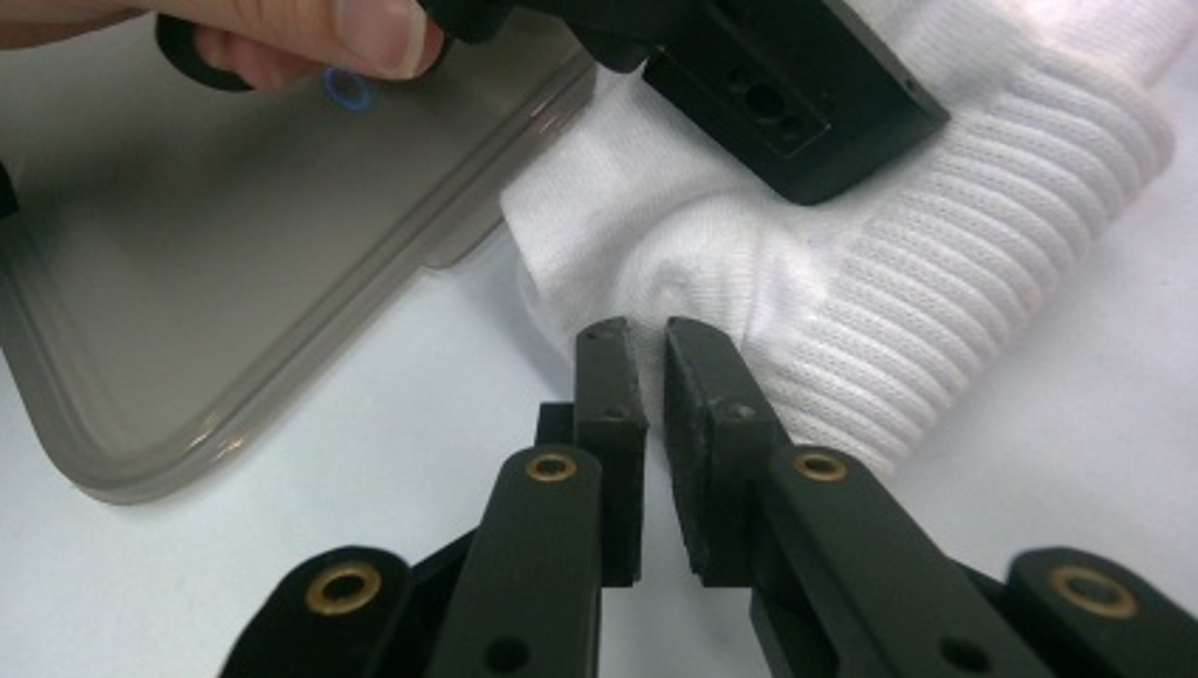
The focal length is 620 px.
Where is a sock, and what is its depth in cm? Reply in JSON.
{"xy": [874, 326], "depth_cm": 8.2}
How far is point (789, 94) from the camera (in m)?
0.07
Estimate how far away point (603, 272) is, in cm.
9.9
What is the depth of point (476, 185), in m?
0.15
